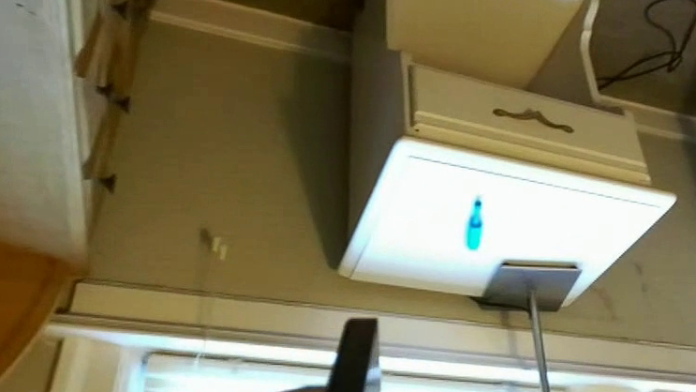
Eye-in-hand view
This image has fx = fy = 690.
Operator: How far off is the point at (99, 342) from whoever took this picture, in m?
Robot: roughly 1.053 m
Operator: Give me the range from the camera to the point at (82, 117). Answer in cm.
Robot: roughly 86.4 cm
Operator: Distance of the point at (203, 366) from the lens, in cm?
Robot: roughly 109.8 cm
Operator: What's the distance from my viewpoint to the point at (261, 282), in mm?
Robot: roughly 1189 mm
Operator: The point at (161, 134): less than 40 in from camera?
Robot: no
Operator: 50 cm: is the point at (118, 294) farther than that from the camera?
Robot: yes
